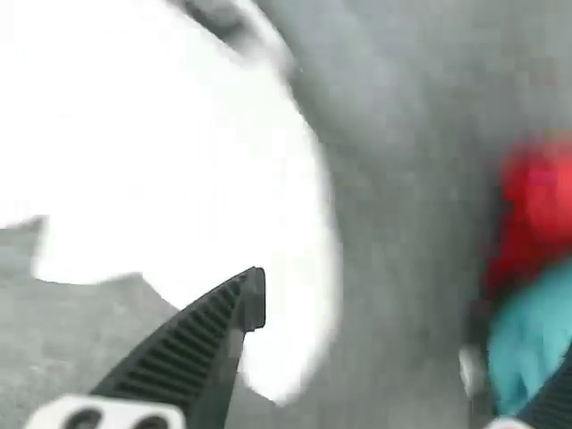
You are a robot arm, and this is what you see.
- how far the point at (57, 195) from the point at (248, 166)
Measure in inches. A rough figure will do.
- Around 4 in
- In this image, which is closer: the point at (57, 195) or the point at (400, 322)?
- The point at (57, 195)
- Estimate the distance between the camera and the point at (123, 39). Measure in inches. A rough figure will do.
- Around 7 in
